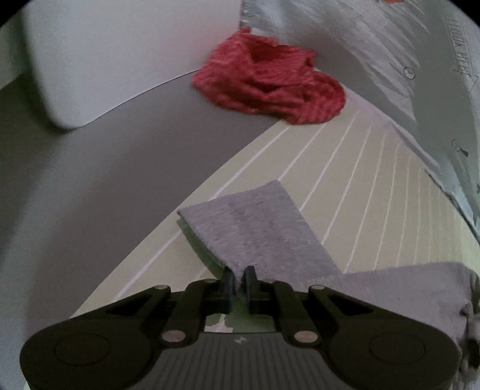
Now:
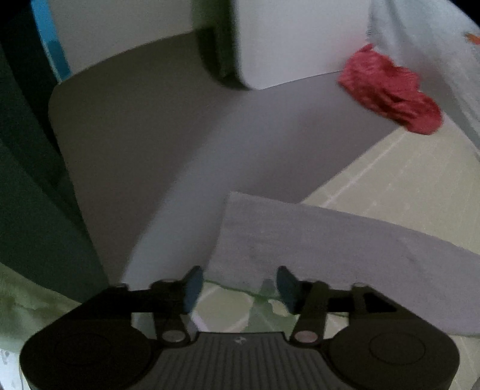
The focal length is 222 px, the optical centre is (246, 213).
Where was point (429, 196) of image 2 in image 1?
[324, 213]
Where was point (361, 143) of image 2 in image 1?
[204, 164]
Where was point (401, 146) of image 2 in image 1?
[276, 149]
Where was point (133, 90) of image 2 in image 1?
out of view
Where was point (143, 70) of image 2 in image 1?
out of view
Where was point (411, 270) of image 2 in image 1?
hidden
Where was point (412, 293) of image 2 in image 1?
hidden
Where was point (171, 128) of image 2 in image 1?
out of view
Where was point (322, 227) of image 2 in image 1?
hidden
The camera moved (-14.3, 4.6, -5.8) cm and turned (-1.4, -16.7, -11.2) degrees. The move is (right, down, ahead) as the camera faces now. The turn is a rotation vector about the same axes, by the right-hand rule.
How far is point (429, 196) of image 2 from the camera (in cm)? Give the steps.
Same point in image 1: (324, 213)
Lens distortion: too large to triangulate
Depth ≈ 27.3 cm
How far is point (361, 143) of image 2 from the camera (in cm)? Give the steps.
Same point in image 1: (204, 164)
Lens distortion: too large to triangulate
Depth ≈ 30.3 cm
